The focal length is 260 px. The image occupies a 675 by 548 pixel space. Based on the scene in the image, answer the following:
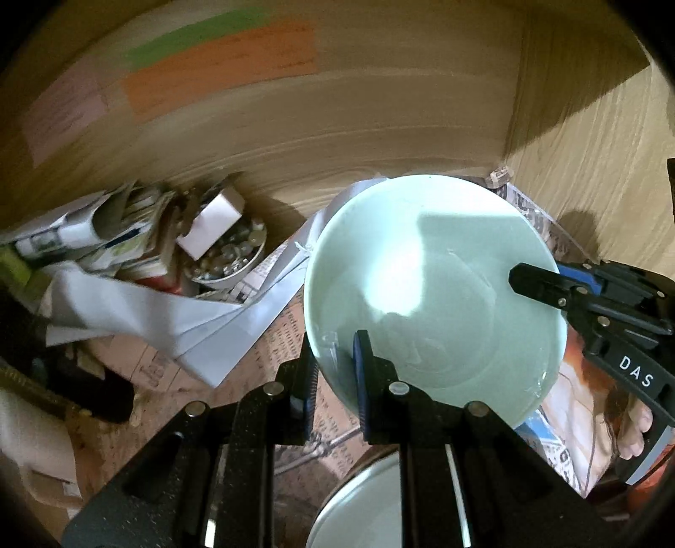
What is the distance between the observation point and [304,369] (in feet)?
0.290

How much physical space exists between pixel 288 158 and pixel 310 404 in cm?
27.4

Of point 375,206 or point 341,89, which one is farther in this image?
point 341,89

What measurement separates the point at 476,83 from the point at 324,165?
0.246m

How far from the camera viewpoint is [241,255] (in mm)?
255

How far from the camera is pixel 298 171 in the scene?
0.972 ft

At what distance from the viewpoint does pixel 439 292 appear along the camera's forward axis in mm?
150

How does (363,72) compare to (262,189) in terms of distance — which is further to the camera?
(262,189)

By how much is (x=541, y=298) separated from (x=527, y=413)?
60 millimetres

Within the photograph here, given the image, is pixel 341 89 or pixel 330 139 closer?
pixel 341 89

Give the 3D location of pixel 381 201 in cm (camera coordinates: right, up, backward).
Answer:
(2.4, 3.8, -13.4)

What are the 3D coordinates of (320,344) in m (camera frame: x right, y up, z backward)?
(-0.007, -0.030, -0.103)

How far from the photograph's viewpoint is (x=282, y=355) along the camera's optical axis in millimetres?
230

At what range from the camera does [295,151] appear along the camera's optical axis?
0.275m

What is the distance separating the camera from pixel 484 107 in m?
0.273

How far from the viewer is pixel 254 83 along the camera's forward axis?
0.659 feet

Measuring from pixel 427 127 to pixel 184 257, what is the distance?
0.339 metres

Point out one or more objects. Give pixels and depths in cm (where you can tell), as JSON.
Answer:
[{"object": "white box", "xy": [211, 219], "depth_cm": 22.9}, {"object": "pale green bowl", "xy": [430, 295], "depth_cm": 15.0}, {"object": "small glass bowl", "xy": [228, 261]}, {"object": "white dish", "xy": [363, 506]}]
